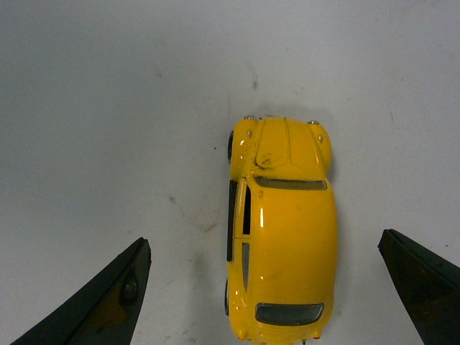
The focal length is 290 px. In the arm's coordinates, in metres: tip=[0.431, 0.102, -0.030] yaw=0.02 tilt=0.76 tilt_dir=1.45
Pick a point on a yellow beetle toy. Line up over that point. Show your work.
Yellow beetle toy: at (284, 231)
Going straight down, the gripper lands at: (251, 240)
Offset right in the picture ~ 0.011 m
Offset up in the picture ~ 0.004 m
Picture right, in the arm's axes = (cos(yaw), sin(yaw)) = (cos(0.02), sin(0.02)) = (1.000, 0.020)
Picture up, in the arm's axes = (-sin(yaw), cos(yaw)) = (-0.020, 1.000)
Move = offset right * picture right + offset up * picture up = 0.011 * (1.000, 0.020) + 0.004 * (-0.020, 1.000) = (0.011, 0.004) m
New position = tip + move = (0.431, 0.102) + (0.011, 0.004) = (0.442, 0.106) m
Length of the move = sqrt(0.011**2 + 0.004**2) = 0.012 m
Lined up before the move (within 0.02 m)? 0.012 < 0.02, so yes
